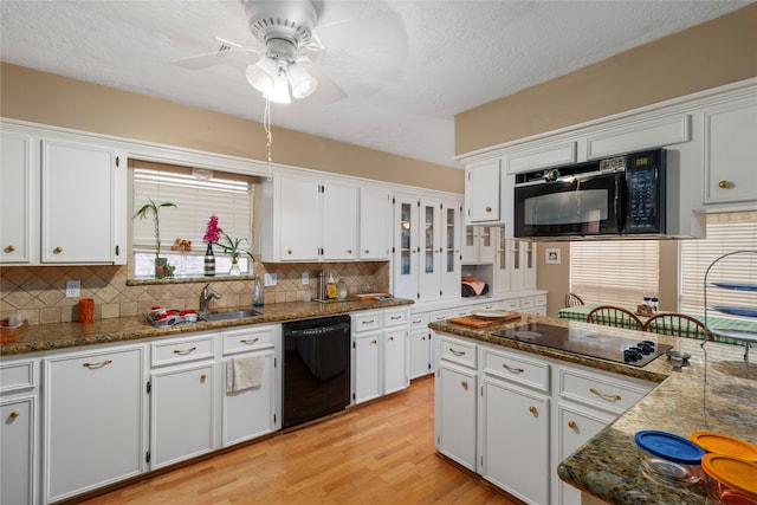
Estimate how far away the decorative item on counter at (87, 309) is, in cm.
249.0
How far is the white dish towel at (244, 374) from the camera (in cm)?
267.0
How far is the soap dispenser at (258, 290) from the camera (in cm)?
331.4
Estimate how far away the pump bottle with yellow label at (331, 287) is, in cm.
376.6
